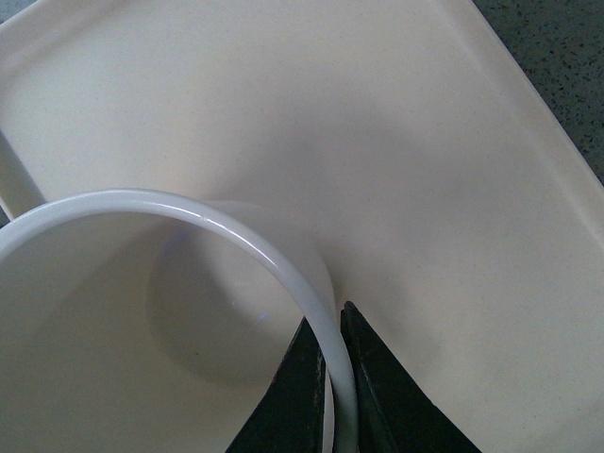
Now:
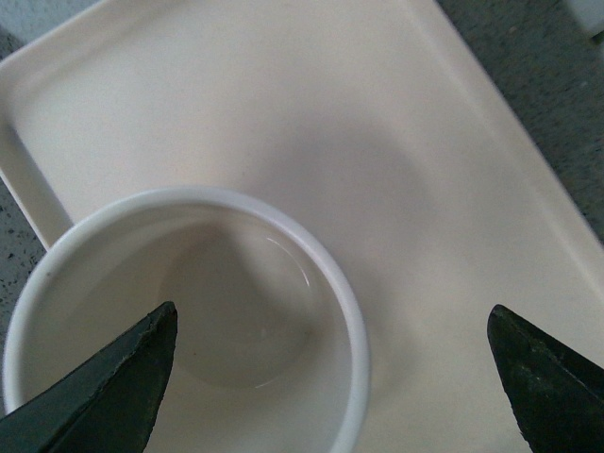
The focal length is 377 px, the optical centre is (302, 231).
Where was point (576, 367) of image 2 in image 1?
on the gripper
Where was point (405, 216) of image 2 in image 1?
[413, 203]
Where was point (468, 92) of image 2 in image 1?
[482, 66]
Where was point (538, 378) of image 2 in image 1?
on the gripper
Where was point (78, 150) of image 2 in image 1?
[60, 137]
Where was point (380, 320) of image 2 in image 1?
[388, 317]
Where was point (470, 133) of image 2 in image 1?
[484, 111]
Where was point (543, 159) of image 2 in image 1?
[567, 137]
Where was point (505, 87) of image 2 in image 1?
[523, 60]
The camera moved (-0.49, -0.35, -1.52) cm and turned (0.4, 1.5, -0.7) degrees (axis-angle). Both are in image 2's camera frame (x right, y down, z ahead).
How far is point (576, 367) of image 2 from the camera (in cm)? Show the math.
Match in image 1: it moves with the camera, so can't triangulate
Depth by eye ≈ 7.4 cm
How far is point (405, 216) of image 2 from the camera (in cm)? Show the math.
Match in image 1: (413, 203)
Lens distortion: small
With the camera's turn undone = (413, 203) rotated by (-0.4, -1.5, 0.7) degrees = (403, 207)
Shift in y = 207 − 216 = -9 px, too small to triangulate
Depth by eye ≈ 19.1 cm
